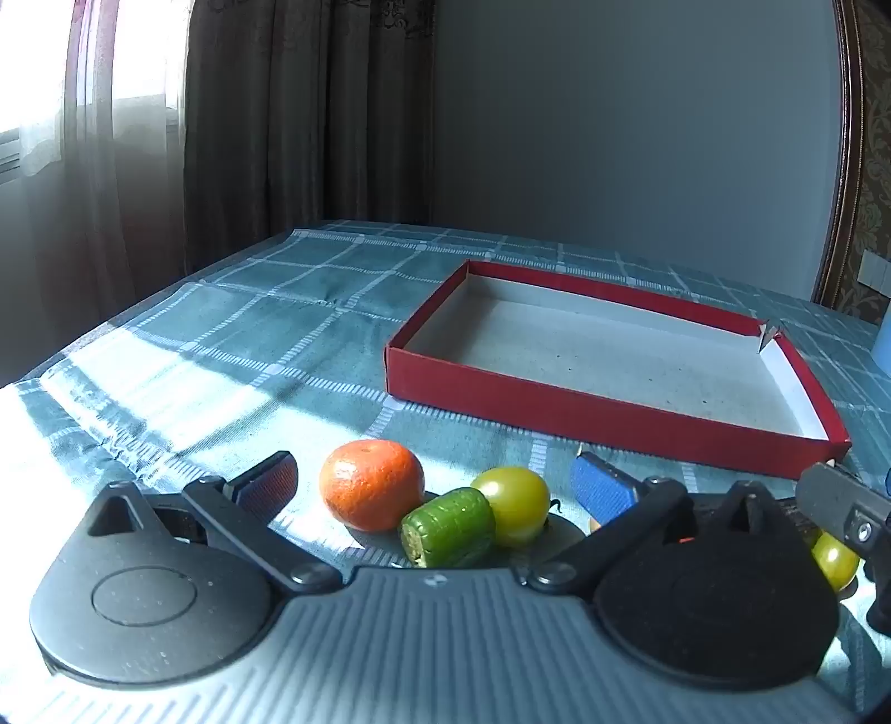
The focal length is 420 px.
Operator: In image coordinates, is the yellow-green tomato at (518, 496) located right or left of the soft blue-green checked cloth at (261, 355)? Format: JSON
Robot: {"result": "right"}
Operator: Is the orange at (369, 481) located up or down from the soft blue-green checked cloth at (261, 355), as seen in the picture? Format: JSON
Robot: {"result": "down"}
Operator: Moving the orange at (369, 481) so it sits at the soft blue-green checked cloth at (261, 355): farther from the camera, or closer to the camera? Format: JSON
Robot: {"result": "farther"}
Operator: To reach where the yellow-green tomato at (518, 496) sits, must the soft blue-green checked cloth at (261, 355) move closer to the camera or farther from the camera? Format: JSON
Robot: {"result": "closer"}
Operator: If you use the orange at (369, 481) as a reference, is the yellow-green tomato at (518, 496) on the left or the right in the photo? Format: JSON
Robot: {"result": "right"}
Operator: Can you tell me if the orange at (369, 481) is narrow enough for a gripper that opens to 100 millimetres? Format: JSON
Robot: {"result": true}
Operator: Picture-wise, does getting the soft blue-green checked cloth at (261, 355) to the yellow-green tomato at (518, 496) require moving it down or up? Format: JSON
Robot: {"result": "down"}
